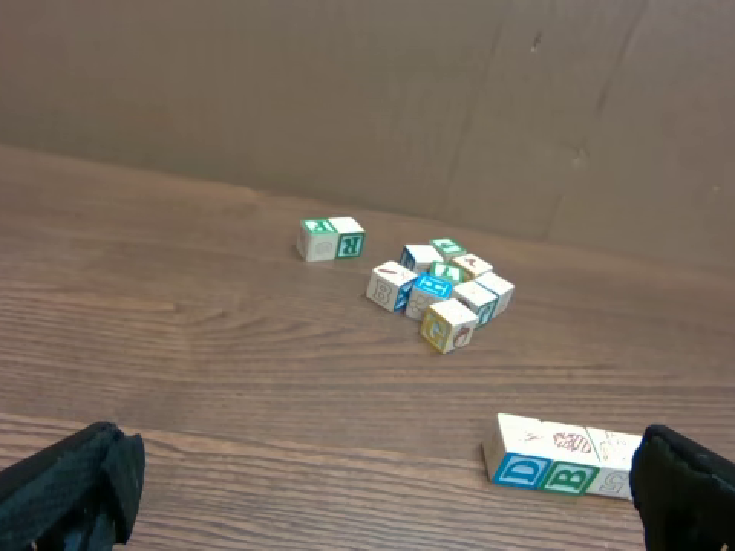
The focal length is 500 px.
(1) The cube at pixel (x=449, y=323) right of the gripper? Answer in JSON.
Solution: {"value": true}
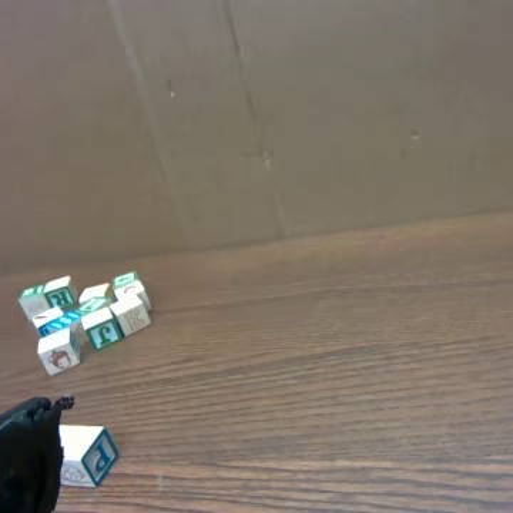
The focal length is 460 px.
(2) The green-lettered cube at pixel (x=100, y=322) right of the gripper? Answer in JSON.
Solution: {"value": false}
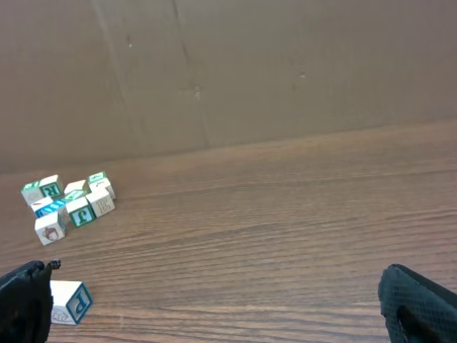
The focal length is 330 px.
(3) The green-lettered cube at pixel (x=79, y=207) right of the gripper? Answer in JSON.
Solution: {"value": false}
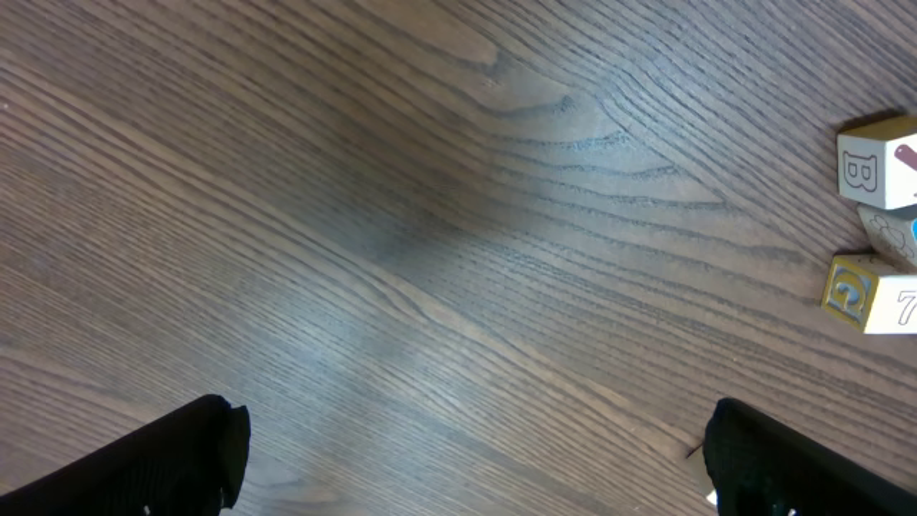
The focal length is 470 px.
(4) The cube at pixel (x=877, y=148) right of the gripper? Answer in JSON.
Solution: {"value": true}
